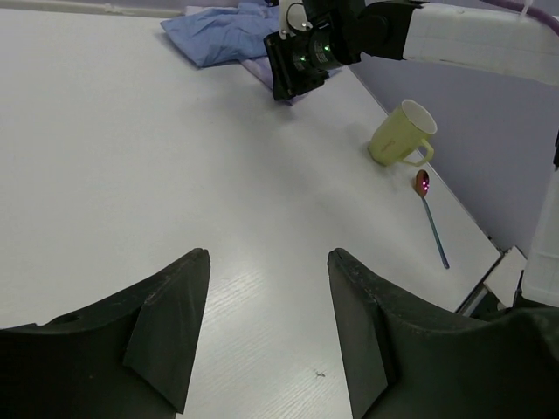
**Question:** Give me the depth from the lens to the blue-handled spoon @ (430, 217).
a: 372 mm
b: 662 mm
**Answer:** b: 662 mm

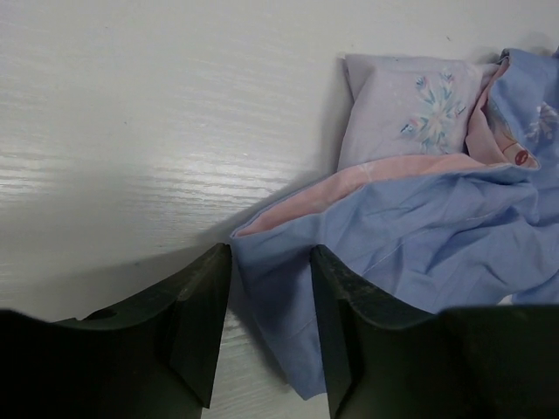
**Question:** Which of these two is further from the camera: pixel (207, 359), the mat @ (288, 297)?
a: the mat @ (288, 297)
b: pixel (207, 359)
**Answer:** a: the mat @ (288, 297)

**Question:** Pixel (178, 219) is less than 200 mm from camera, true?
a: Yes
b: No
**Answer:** a: Yes

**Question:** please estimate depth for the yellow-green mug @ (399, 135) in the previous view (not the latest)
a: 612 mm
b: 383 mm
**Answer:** a: 612 mm

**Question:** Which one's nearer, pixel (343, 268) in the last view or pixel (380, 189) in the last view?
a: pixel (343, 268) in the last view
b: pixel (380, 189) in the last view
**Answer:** a: pixel (343, 268) in the last view

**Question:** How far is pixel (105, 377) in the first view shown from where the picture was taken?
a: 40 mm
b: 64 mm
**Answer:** b: 64 mm

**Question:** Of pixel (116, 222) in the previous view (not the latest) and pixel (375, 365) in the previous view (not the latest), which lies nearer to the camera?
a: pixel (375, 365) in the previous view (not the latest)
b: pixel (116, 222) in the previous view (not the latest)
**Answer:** a: pixel (375, 365) in the previous view (not the latest)

